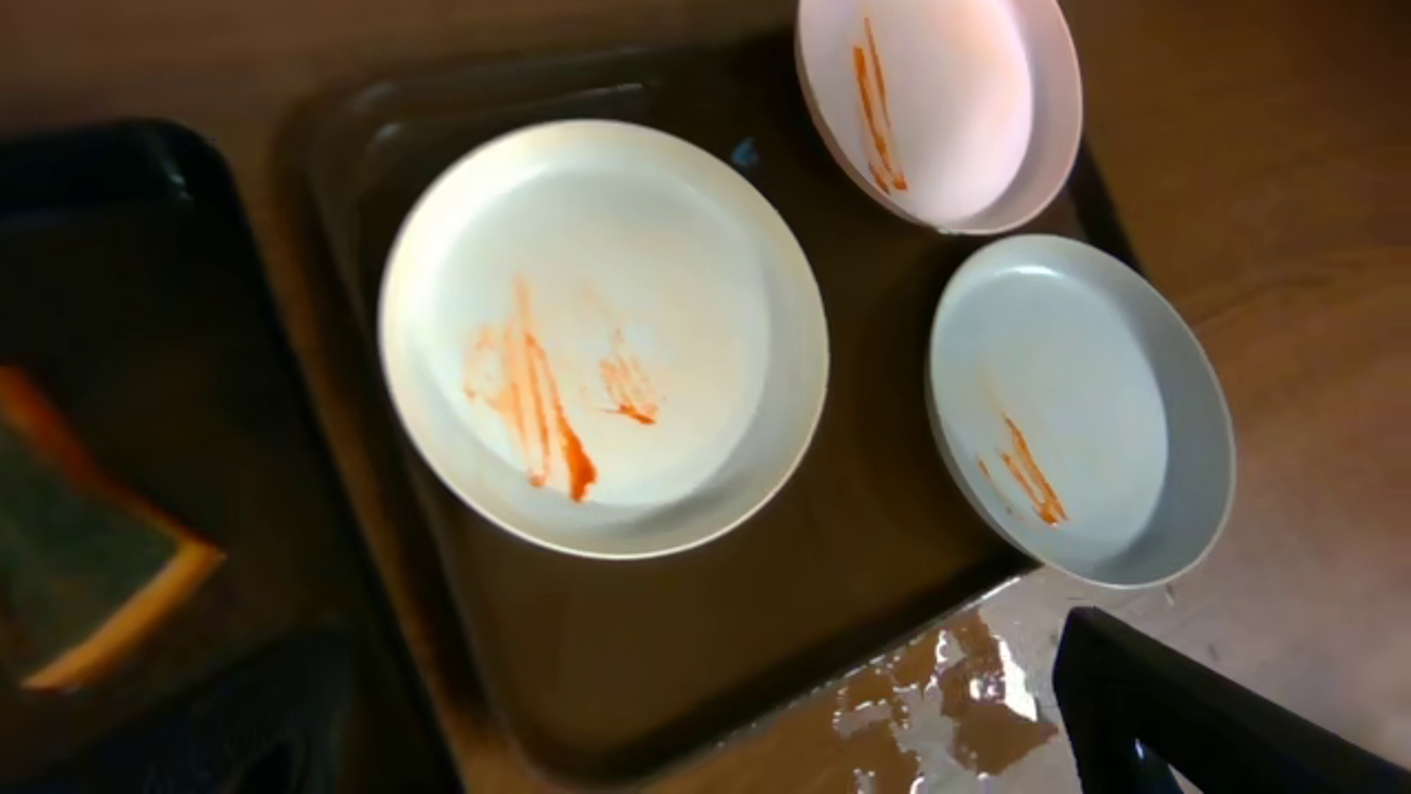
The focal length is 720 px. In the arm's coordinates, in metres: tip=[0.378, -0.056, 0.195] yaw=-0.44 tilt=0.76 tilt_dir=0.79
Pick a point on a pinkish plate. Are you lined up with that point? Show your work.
Pinkish plate: pixel (938, 100)
Where the gripper would land, going straight down: (549, 602)
Gap right in the picture ≈ 0.194 m
Gap up in the picture ≈ 0.267 m
Picture right, in the arm's axes = (cos(yaw), sin(yaw)) = (cos(-0.44), sin(-0.44)) = (0.905, -0.426)
Picture up, in the arm's axes = (-sin(yaw), cos(yaw)) = (0.426, 0.905)
Move = gap right × picture right + gap up × picture up = 0.194 × (0.905, -0.426) + 0.267 × (0.426, 0.905) = (0.289, 0.159) m
Target = tip + move = (0.378, -0.056) + (0.289, 0.159) = (0.667, 0.103) m
Length of the move = √(0.289² + 0.159²) = 0.330 m
Lined up (within 0.02 m)? 0.330 ≥ 0.02, so no
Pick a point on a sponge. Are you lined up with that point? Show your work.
Sponge: pixel (80, 550)
Where the gripper would land, going straight down: (549, 602)
Gap right in the picture ≈ -0.145 m
Gap up in the picture ≈ 0.016 m
Picture right, in the arm's axes = (cos(yaw), sin(yaw)) = (cos(-0.44), sin(-0.44)) = (0.905, -0.426)
Picture up, in the arm's axes = (-sin(yaw), cos(yaw)) = (0.426, 0.905)
Move = gap right × picture right + gap up × picture up = -0.145 × (0.905, -0.426) + 0.016 × (0.426, 0.905) = (-0.124, 0.076) m
Target = tip + move = (0.378, -0.056) + (-0.124, 0.076) = (0.254, 0.020) m
Length of the move = √((-0.124)² + 0.076²) = 0.145 m
Lined up (within 0.02 m)? 0.145 ≥ 0.02, so no
